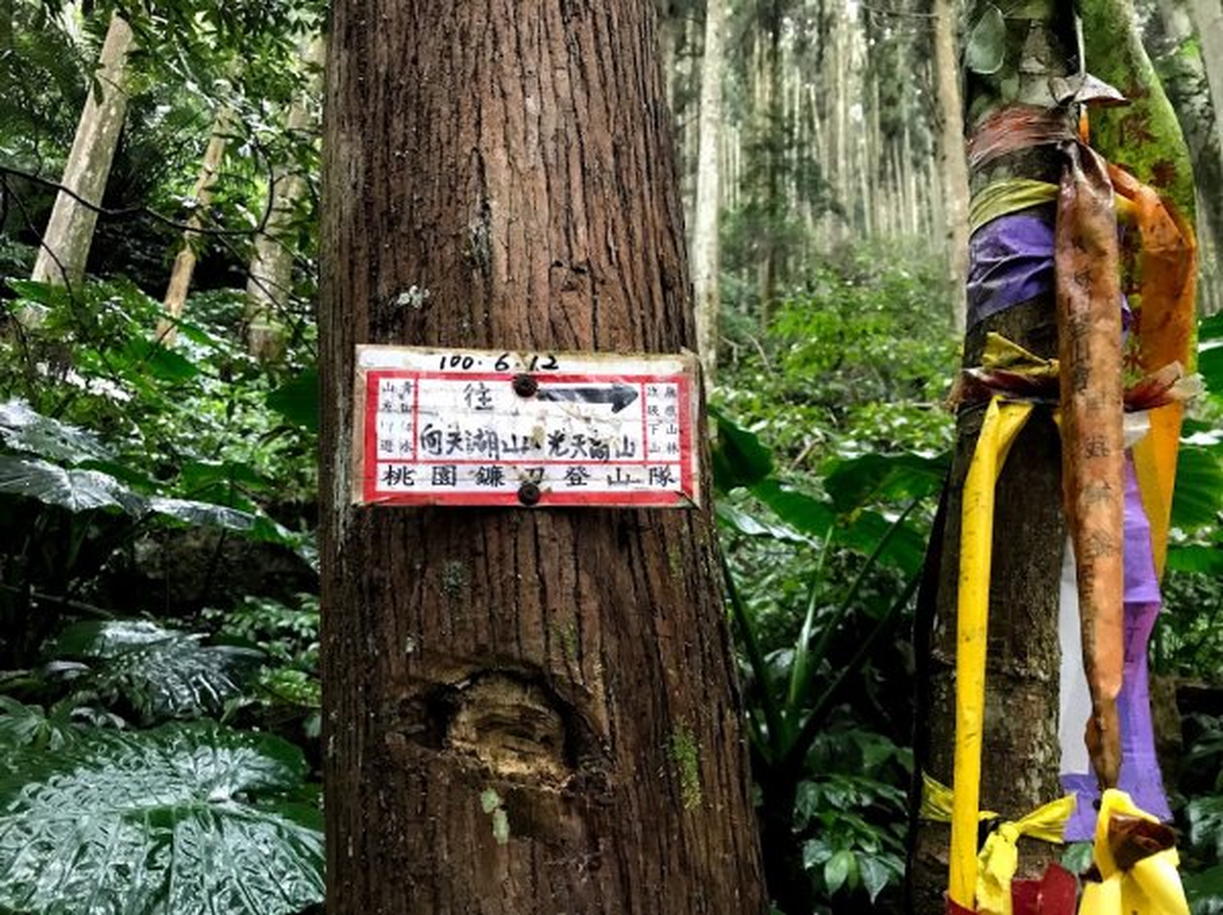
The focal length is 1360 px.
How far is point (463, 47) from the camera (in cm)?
82.1
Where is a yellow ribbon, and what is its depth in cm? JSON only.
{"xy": [977, 630], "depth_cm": 85.3}
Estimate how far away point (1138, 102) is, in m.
0.95
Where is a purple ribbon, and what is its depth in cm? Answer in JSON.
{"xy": [1132, 687], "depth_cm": 87.6}
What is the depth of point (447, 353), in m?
0.78
